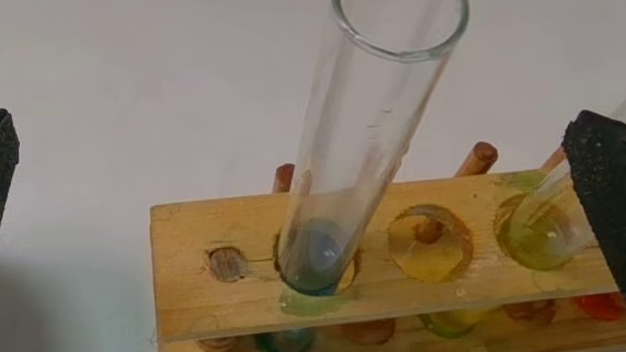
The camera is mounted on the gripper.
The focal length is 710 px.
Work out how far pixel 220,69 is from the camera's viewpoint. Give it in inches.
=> That's 12.5 inches.
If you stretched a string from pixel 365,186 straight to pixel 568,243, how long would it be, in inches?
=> Estimated: 2.9 inches.
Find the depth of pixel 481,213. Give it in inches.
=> Roughly 7.7 inches.
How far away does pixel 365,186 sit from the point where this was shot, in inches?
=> I'd say 5.1 inches.
